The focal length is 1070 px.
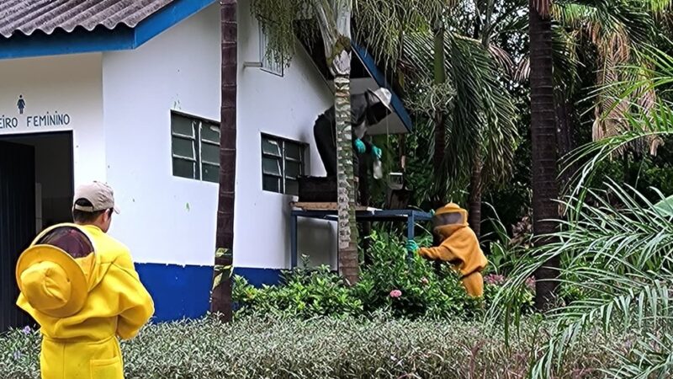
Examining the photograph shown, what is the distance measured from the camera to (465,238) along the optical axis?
43.2 feet

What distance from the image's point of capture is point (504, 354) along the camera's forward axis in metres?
7.48

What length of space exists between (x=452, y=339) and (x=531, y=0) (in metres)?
4.51

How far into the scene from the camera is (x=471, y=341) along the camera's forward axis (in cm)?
837

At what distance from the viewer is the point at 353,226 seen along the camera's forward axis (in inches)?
517

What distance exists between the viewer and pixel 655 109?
18.8 feet

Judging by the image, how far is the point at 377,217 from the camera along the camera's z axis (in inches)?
601

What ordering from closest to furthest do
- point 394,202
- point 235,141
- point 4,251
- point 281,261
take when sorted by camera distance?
point 235,141 → point 4,251 → point 281,261 → point 394,202

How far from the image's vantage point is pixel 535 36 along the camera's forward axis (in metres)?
11.8

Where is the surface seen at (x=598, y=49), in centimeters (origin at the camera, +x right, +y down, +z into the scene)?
(430, -230, 1753)

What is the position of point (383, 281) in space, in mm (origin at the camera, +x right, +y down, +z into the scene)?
(556, 1097, 12734)

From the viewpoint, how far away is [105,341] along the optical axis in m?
5.32

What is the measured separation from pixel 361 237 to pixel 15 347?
9022mm

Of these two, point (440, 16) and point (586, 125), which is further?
point (586, 125)

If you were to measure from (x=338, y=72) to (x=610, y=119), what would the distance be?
130 inches

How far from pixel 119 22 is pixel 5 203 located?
3307 millimetres

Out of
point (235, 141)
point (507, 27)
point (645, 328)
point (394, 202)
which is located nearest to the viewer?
point (645, 328)

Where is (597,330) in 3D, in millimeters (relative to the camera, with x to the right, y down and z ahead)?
(1773, 956, 7258)

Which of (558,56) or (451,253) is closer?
(451,253)

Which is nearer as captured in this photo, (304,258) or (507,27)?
(304,258)

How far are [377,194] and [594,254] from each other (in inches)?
469

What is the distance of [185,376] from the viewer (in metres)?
6.92

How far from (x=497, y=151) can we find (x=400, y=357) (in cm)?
940
